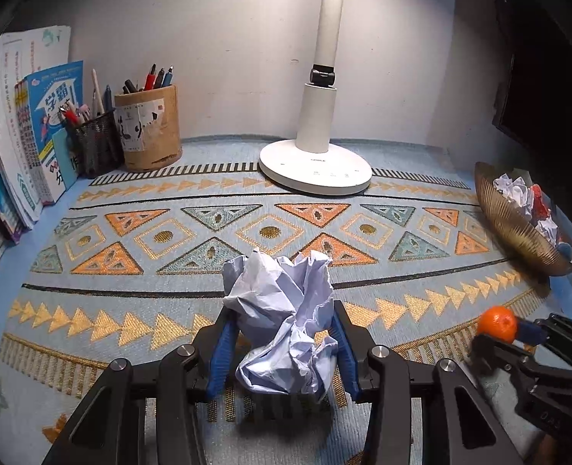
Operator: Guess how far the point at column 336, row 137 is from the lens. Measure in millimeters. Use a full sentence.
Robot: The z-distance from the camera to the point at column 336, row 137 is 401 mm.
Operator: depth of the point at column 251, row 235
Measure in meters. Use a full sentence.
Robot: Along the camera's viewing axis, the point at column 251, row 235 is 0.209 m out.
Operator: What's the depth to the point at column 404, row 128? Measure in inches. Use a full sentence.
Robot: From where the picture was taken, the point at column 404, row 128 is about 15.6 in away.
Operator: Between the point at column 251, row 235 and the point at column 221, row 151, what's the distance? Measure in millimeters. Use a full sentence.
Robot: Taking depth into account, the point at column 251, row 235 and the point at column 221, row 151 are 207 mm apart.
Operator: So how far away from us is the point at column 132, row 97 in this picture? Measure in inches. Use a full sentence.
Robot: Relative to the camera, the point at column 132, row 97 sits at a depth of 8.6 in.
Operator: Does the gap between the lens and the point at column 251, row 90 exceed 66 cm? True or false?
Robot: False
